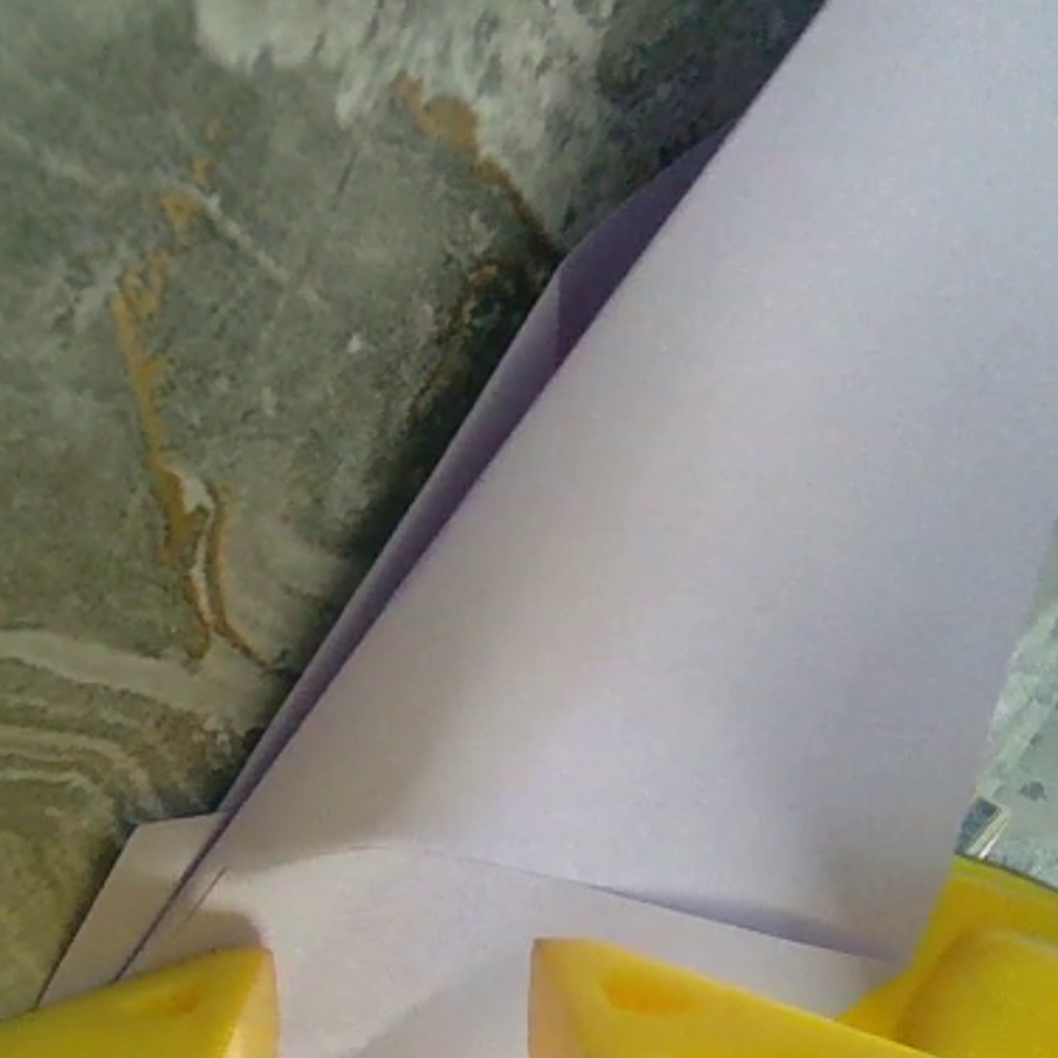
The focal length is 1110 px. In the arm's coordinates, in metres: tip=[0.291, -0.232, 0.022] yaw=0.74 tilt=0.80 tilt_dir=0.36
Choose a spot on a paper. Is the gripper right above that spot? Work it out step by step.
Paper: at (686, 670)
Spot straight below the gripper: (351, 961)
Offset right in the picture ≈ 0.039 m
Offset up in the picture ≈ 0.012 m
Picture right, in the arm's axes = (cos(yaw), sin(yaw)) = (cos(0.74), sin(0.74)) = (0.738, 0.674)
Picture up, in the arm's axes = (-sin(yaw), cos(yaw)) = (-0.674, 0.738)
Move = offset right · picture right + offset up · picture up = 0.039 · (0.738, 0.674) + 0.012 · (-0.674, 0.738) = (0.021, 0.035) m
Goal = tip + move = (0.291, -0.232) + (0.021, 0.035) = (0.312, -0.197) m
Distance to move = √(0.021² + 0.035²) = 0.041 m
Lined up (within 0.02 m)? 0.041 ≥ 0.02, so no
